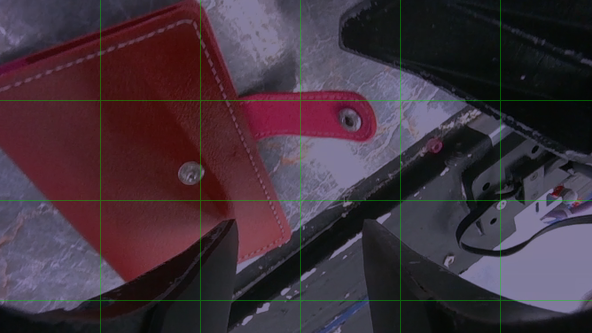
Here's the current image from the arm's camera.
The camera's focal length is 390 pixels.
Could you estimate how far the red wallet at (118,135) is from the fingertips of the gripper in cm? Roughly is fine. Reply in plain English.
That's about 7 centimeters.
